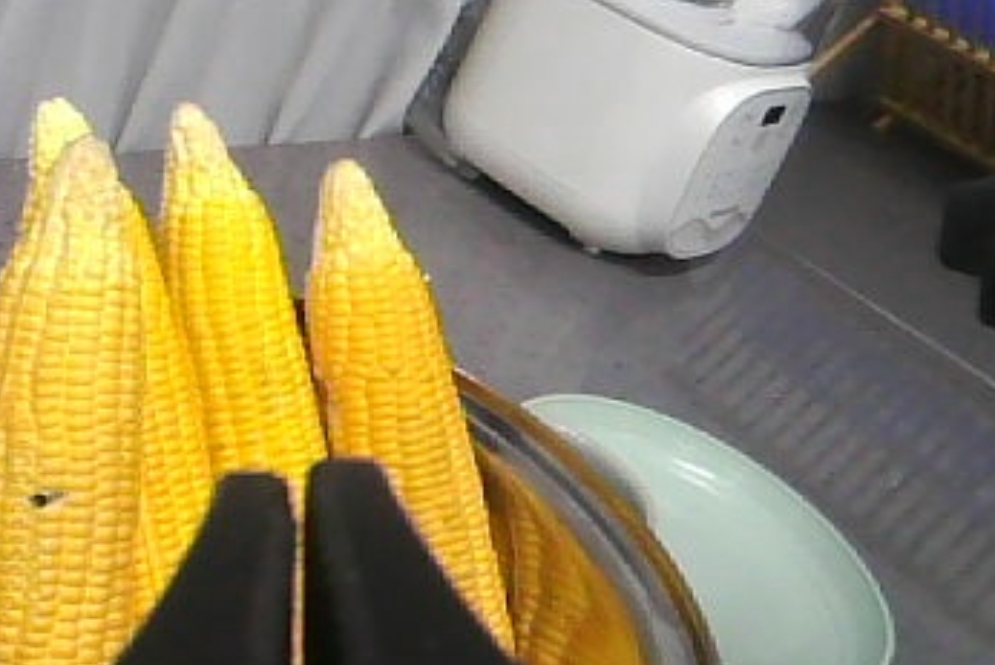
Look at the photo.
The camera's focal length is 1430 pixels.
Using the camera's axis convention (x right, y down, z forward), give the vector in cm that goes from the gripper's fingertips to the corn.

(2.0, 0.0, 23.7)

